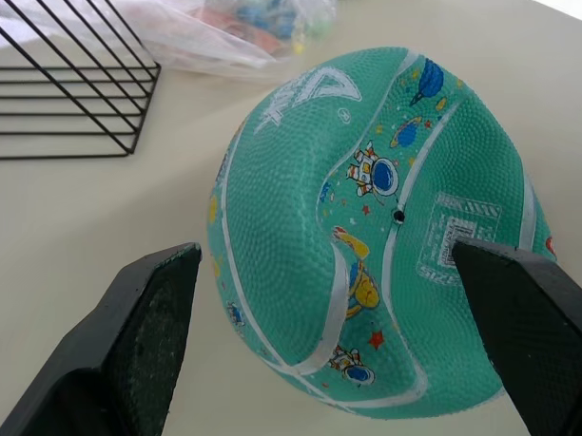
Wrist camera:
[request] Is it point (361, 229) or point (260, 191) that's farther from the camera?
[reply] point (361, 229)
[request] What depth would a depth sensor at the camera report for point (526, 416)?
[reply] 7.2 cm
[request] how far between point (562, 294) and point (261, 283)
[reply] 6.9 cm
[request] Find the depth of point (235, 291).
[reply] 11.2 cm
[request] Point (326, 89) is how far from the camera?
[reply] 13.6 cm
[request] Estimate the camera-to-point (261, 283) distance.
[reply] 10.5 cm
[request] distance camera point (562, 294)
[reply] 6.6 cm
